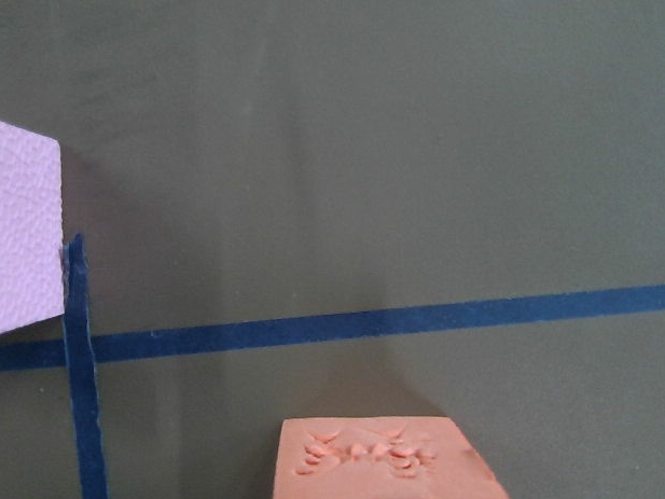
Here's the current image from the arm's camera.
Prompt: how far away is the point at column 288, row 309 from the point at column 428, row 40
Use cm.
Response: 11.0 cm

Prompt: The point at column 40, row 209 from the point at column 240, row 264, distance (cm)?
Response: 6.6 cm

Prompt: From where this photo was taken, how far away is the point at column 240, row 264 (cm)?
Response: 18.0 cm

Prompt: From the point at column 265, row 254, how far is the point at column 398, row 341 (cm)?
Response: 5.8 cm

Prompt: What is the distance between the camera and the point at column 398, row 341 (cm)?
Response: 18.4 cm

Prompt: distance camera the point at column 265, row 254
Use cm.
Response: 18.0 cm

